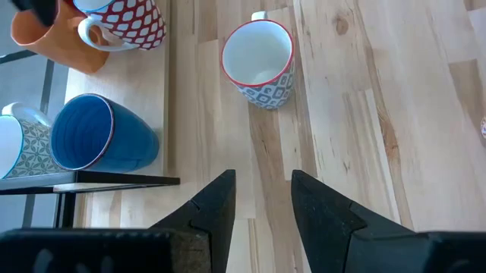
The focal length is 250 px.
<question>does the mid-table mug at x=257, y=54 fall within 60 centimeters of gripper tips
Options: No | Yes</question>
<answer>Yes</answer>
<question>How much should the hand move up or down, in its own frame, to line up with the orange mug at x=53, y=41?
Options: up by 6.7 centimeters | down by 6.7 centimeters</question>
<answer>up by 6.7 centimeters</answer>
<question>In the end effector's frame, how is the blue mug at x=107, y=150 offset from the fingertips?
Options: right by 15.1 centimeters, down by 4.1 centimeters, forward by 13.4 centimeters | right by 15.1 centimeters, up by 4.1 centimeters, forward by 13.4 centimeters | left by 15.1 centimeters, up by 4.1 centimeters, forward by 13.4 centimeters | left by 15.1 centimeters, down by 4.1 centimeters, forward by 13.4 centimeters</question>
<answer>left by 15.1 centimeters, down by 4.1 centimeters, forward by 13.4 centimeters</answer>
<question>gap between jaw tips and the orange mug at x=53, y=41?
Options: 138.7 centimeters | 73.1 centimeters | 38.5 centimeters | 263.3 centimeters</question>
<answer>38.5 centimeters</answer>
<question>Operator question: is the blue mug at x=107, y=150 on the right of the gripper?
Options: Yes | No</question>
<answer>No</answer>
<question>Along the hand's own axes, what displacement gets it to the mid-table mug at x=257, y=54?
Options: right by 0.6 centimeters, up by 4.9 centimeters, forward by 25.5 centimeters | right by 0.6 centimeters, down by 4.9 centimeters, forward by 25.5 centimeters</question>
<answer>right by 0.6 centimeters, up by 4.9 centimeters, forward by 25.5 centimeters</answer>
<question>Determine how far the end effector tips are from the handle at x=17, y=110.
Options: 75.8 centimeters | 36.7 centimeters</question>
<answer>36.7 centimeters</answer>
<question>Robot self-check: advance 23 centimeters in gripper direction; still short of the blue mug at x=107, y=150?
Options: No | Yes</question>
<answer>No</answer>
